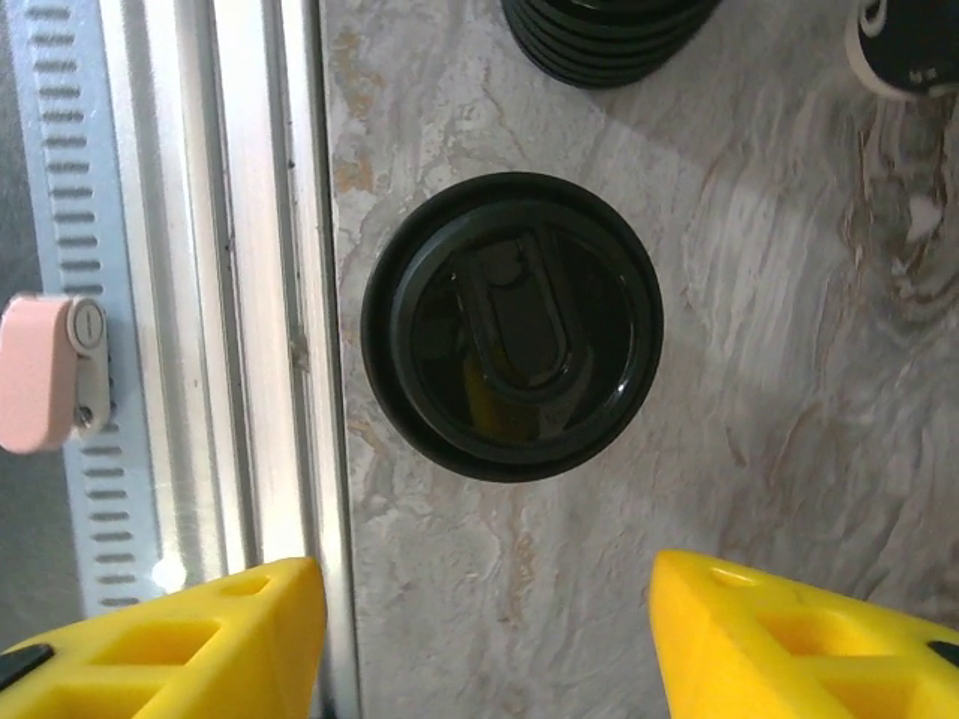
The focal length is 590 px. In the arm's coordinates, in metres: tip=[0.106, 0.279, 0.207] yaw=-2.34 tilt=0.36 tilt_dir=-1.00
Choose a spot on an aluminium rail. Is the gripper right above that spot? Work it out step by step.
Aluminium rail: at (255, 300)
Spot straight below the gripper: (464, 463)
Offset right in the image ≈ -0.092 m
Offset up in the image ≈ 0.050 m
Image right, in the arm's axes = (cos(yaw), sin(yaw)) = (cos(-2.34), sin(-2.34)) = (-0.696, -0.718)
Image up, in the arm's axes = (-sin(yaw), cos(yaw)) = (0.718, -0.696)
Move = offset right × image right + offset up × image up = -0.092 × (-0.696, -0.718) + 0.050 × (0.718, -0.696) = (0.100, 0.031) m
Target = tip + move = (0.106, 0.279) + (0.100, 0.031) = (0.206, 0.310) m
Distance to move = √(0.100² + 0.031²) = 0.105 m
Lined up (within 0.02 m)? 0.105 ≥ 0.02, so no
